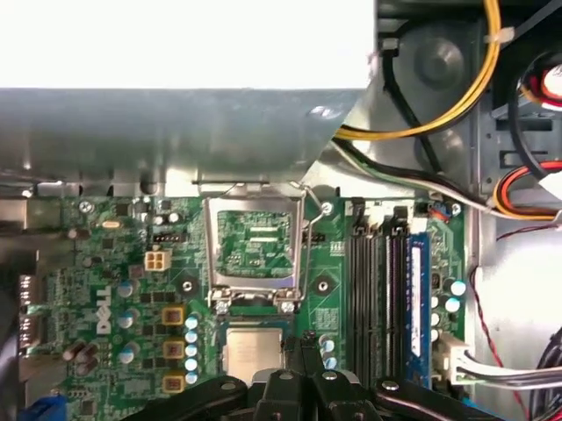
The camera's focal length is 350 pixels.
Prompt: The spot at pixel (230, 321) or the spot at pixel (121, 159): which one is farther away from the camera?
Response: spot at pixel (230, 321)

Prompt: Which one is more distant from the lens: the spot at pixel (292, 381) or the socket at (253, 323)?
Response: socket at (253, 323)

Prompt: Distance of the spot at pixel (73, 155) from the lens in centimeters?
Response: 11.2

Prompt: Tell me the distance between the small flat silver-topped square cpu at (253, 353) and the spot at pixel (230, 321). I need it in centimeters.
Response: 2.1

Prompt: i need the depth for the small flat silver-topped square cpu at (253, 353)
I need it in centimeters.
Response: 18.8

